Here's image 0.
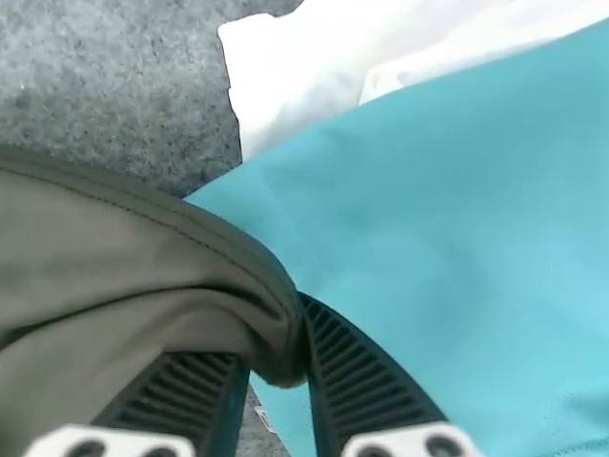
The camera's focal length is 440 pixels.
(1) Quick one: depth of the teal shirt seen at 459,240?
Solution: In this image, the depth of the teal shirt seen at 459,240 is roughly 0.151 m.
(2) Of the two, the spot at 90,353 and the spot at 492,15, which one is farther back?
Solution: Of the spot at 90,353 and the spot at 492,15, the more distant from the viewpoint is the spot at 492,15.
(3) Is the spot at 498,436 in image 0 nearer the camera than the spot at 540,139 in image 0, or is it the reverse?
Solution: Of the spot at 498,436 in image 0 and the spot at 540,139 in image 0, the camera is closer to the spot at 540,139 in image 0.
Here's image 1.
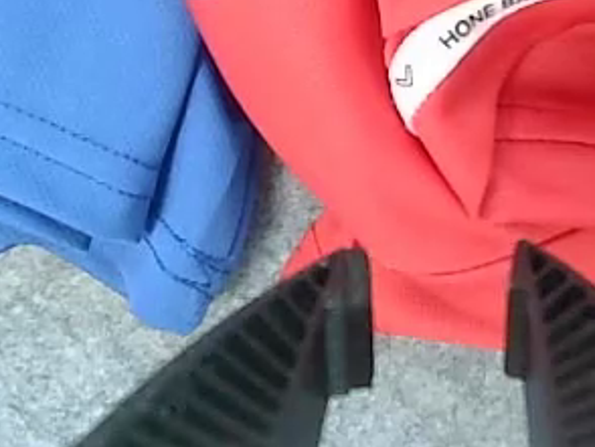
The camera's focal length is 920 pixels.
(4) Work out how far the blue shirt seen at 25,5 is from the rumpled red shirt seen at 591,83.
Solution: From the blue shirt seen at 25,5 to the rumpled red shirt seen at 591,83 it is 0.100 m.
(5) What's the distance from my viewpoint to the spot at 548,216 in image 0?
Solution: The spot at 548,216 in image 0 lies at roughly 0.148 m from the camera.
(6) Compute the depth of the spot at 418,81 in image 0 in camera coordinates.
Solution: From where the picture was taken, the spot at 418,81 in image 0 is about 0.146 m away.
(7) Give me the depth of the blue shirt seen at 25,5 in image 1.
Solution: The distance from the camera to the blue shirt seen at 25,5 in image 1 is 0.160 m.
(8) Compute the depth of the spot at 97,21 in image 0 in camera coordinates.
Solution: Judging by eye, the spot at 97,21 in image 0 is 0.149 m from the camera.
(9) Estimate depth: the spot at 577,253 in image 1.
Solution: In camera coordinates, the spot at 577,253 in image 1 has a depth of 0.169 m.
